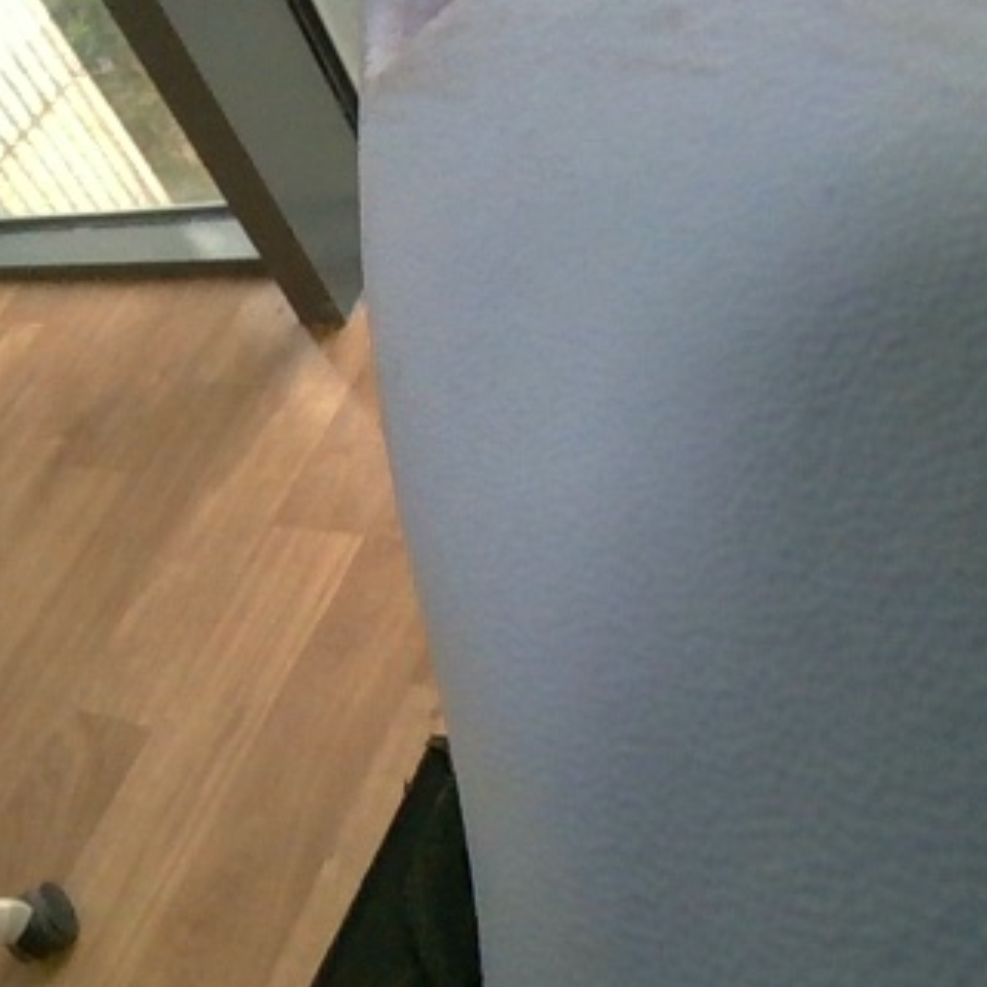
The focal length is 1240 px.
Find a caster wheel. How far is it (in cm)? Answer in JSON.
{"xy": [53, 917], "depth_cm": 85.4}
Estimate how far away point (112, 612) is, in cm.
107.2
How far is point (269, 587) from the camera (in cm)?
101.3
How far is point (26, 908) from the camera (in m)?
0.849
